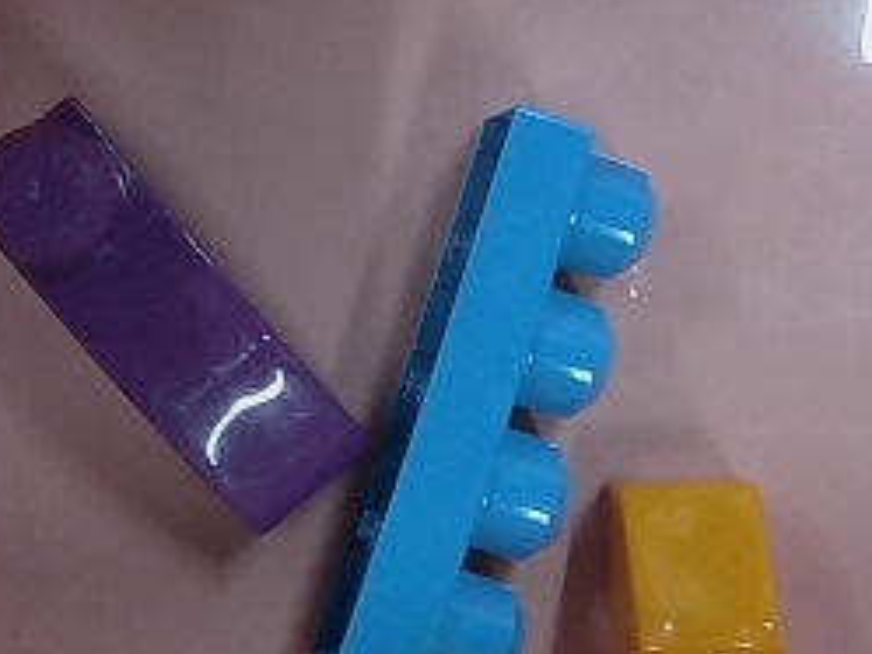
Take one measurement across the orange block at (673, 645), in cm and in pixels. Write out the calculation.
Real span ≈ 3.6 cm
Edges: (613, 646), (781, 644)
Apparent span = √((781 - 613)² + (646 - 644)²) = 168 px
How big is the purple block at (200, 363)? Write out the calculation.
Real span ≈ 9.7 cm
Edges: (6, 138), (313, 493)
Apparent span = √((313 - 6)² + (493 - 138)²) = 469 px
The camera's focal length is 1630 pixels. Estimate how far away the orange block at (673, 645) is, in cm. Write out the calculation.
Distance = focal length · real span / apparent span = 1630 · 3.6 / 168 = 34.9 cm
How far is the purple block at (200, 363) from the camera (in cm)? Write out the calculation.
Distance = focal length · real span / apparent span = 1630 · 9.7 / 469 = 33.7 cm
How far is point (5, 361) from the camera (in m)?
0.360
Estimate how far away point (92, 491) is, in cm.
36.0
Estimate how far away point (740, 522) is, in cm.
36.0
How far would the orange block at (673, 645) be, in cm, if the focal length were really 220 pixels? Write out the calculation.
Distance = focal length · real span / apparent span = 220 · 3.6 / 168 = 4.7 cm
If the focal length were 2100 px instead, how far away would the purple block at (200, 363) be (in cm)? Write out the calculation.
Distance = focal length · real span / apparent span = 2100 · 9.7 / 469 = 43.4 cm
